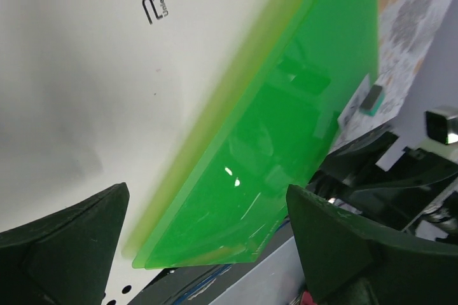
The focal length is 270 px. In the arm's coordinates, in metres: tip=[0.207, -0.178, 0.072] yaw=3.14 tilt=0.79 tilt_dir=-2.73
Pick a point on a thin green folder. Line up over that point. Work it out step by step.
Thin green folder: at (254, 150)
Where the gripper would land: (144, 145)
Error right in the image ≈ 0.111 m
Error up in the image ≈ -0.047 m
Image right, in the arm's axes = (cos(yaw), sin(yaw)) = (cos(3.14), sin(3.14)) = (-1.000, 0.002)
Image up, in the arm's axes = (-sin(yaw), cos(yaw)) = (-0.002, -1.000)
Move = error right · image right + error up · image up = 0.111 · (-1.000, 0.002) + (-0.047) · (-0.002, -1.000) = (-0.111, 0.047) m
Goal = tip + move = (0.207, -0.178) + (-0.111, 0.047) = (0.096, -0.131) m
Distance to move = √((-0.111)² + 0.047²) = 0.121 m
Lined up already (within 0.02 m)? 0.121 ≥ 0.02, so no
